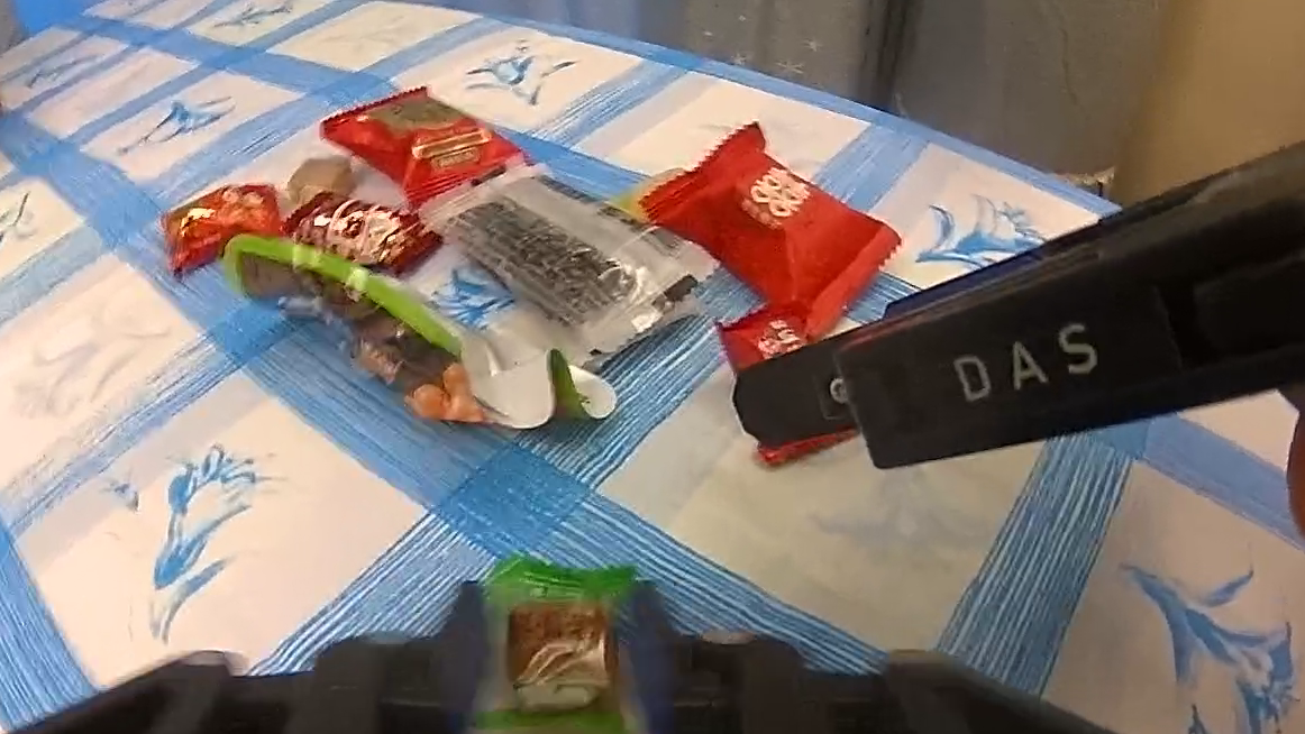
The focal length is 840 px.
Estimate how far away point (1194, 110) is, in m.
0.956
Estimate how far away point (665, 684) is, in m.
0.100
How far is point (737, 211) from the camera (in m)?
0.239
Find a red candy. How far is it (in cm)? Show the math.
Pixel: (781, 232)
Edges: (697, 167), (859, 292)
Size in pixels = sqrt((859 - 697)^2 + (292 - 167)^2) = 205 px
Physical size: about 6.1 cm
Distance = focal length * physical size / size in pixels = 840 * 6.1 / 205 = 25.0 cm
